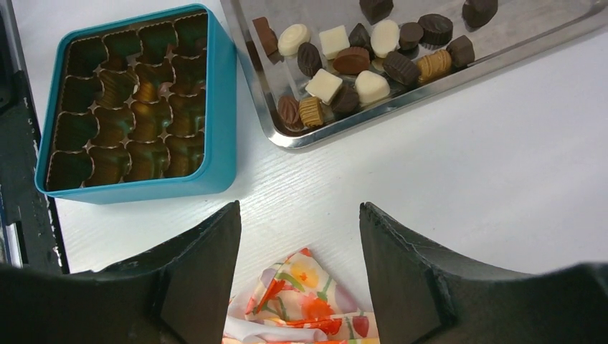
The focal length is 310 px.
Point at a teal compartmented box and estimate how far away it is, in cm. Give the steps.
Position in the image: (138, 145)
Edge pixels: (49, 103), (235, 103)
Size in the image = 235 - 49 = 186 px
Real size ≈ 19.5 cm
Distance from the camera = focal length · real size / size in the image = 310 · 19.5 / 186 = 32.5 cm
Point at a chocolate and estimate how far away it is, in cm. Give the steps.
Position in the image: (437, 25)
Edge pixels: (423, 29), (452, 29)
Size in the image = 452 - 423 = 29 px
Real size ≈ 2.7 cm
Distance from the camera = focal length · real size / size in the image = 310 · 2.7 / 29 = 28.9 cm
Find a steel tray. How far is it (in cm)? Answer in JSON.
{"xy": [533, 25], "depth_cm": 29.0}
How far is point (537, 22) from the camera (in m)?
0.290
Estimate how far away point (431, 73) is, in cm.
28.9
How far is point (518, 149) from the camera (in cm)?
26.8
